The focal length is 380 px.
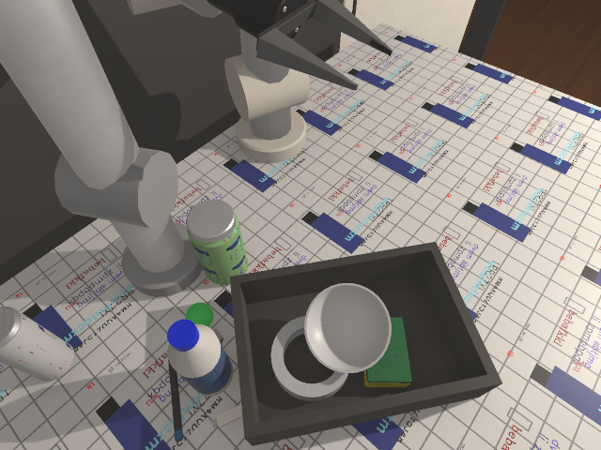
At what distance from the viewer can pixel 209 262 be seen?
0.540m

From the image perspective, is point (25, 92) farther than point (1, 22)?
Yes

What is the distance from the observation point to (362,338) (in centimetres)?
51.1

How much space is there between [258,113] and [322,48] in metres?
0.625

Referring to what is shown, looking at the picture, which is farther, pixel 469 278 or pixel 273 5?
pixel 469 278

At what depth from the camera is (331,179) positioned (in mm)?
731

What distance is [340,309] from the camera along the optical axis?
1.740 ft

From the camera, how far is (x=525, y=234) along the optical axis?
0.654m

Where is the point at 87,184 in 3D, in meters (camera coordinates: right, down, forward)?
(-0.234, -0.045, 0.420)

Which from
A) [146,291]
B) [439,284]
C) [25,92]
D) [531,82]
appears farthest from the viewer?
[531,82]

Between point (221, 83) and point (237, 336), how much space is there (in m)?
0.670

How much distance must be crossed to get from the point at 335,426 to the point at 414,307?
20.6cm

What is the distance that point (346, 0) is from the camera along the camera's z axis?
3.799ft

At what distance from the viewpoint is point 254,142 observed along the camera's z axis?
0.743m

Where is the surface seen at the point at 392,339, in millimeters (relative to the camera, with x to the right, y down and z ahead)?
(125, 155, 517)

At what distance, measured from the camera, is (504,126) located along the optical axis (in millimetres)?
816

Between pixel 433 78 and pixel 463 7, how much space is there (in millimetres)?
526
